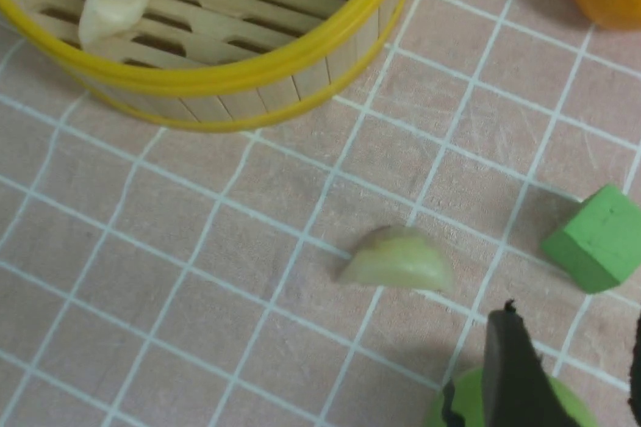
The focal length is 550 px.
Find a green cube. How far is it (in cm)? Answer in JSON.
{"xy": [599, 247], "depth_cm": 25.5}
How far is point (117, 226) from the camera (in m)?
0.299
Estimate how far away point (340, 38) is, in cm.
25.6
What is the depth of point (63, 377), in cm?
28.5
